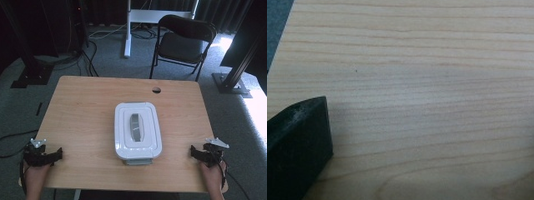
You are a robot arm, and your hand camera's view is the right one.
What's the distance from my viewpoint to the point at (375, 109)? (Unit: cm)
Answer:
10.6cm
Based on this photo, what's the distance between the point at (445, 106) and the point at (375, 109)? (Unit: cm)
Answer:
3.0cm
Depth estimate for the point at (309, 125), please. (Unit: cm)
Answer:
7.5cm
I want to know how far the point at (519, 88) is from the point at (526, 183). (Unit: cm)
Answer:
4.1cm
